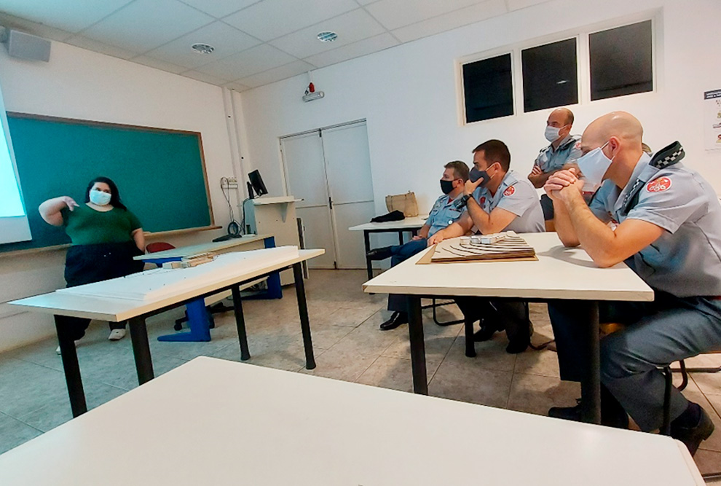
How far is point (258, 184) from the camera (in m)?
4.36
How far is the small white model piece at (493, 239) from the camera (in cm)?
164.1
